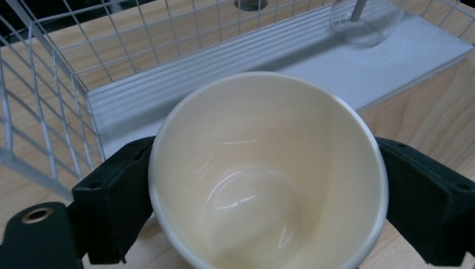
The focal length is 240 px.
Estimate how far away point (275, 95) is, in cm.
10.2
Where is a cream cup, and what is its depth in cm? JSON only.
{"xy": [269, 173], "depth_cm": 12.4}
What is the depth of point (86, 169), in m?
0.209
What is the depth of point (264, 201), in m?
0.115
